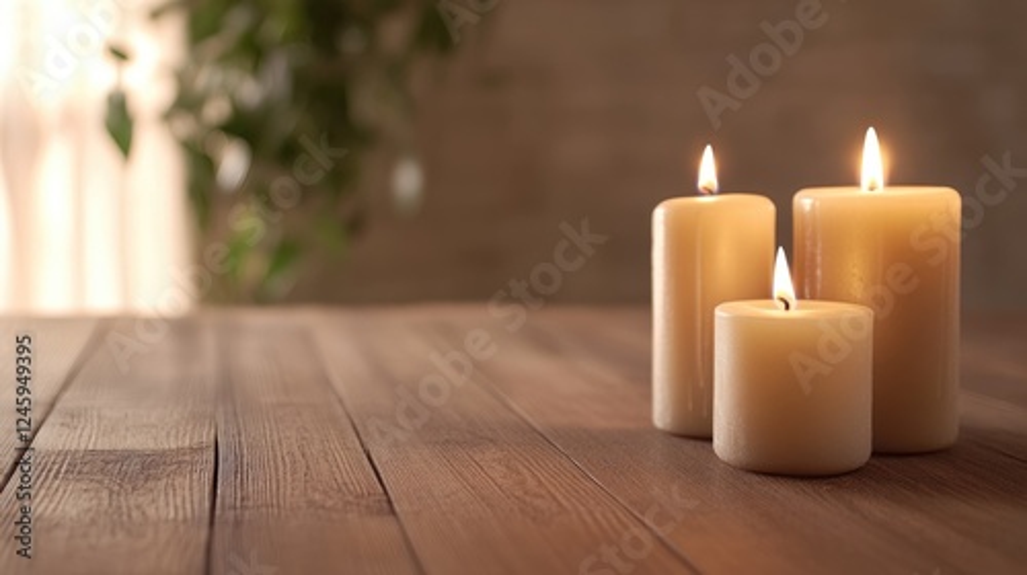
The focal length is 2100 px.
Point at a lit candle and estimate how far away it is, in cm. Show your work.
Position in the image: (896, 288)
Endpoints: (867, 132), (937, 448)
Apparent size = sqrt((937 - 867)^2 + (448 - 132)^2) = 324 px
Physical size ≈ 15.3 cm
Distance = focal length * physical size / apparent size = 2100 * 15.3 / 324 = 99.2 cm
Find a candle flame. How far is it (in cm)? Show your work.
Position in the image: (871, 163)
Endpoints: (871, 128), (873, 189)
Apparent size = sqrt((873 - 871)^2 + (189 - 128)^2) = 61 px
Physical size ≈ 3.0 cm
Distance = focal length * physical size / apparent size = 2100 * 3.0 / 61 = 103.3 cm
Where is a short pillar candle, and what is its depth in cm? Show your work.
Position in the image: (793, 382)
Endpoints: (779, 251), (800, 475)
Apparent size = sqrt((800 - 779)^2 + (475 - 251)^2) = 225 px
Physical size ≈ 10.1 cm
Distance = focal length * physical size / apparent size = 2100 * 10.1 / 225 = 94.3 cm
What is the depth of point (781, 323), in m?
0.941
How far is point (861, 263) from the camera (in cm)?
98.8
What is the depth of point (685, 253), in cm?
101.8
